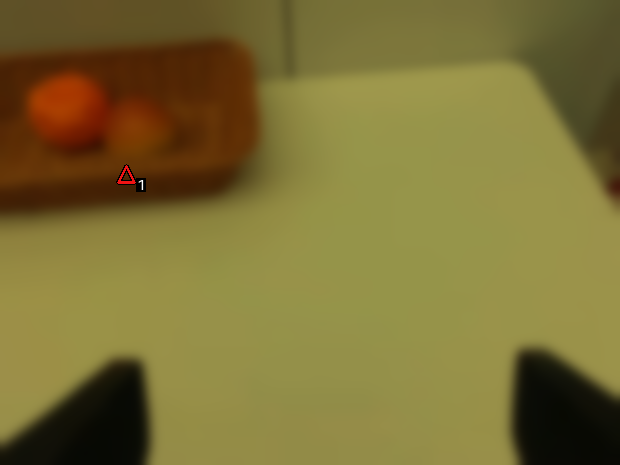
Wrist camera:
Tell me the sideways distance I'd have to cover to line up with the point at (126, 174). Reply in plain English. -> 15.5 centimeters left, approximately.
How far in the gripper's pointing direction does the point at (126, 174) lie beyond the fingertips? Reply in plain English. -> About 36.9 centimeters along the axis.
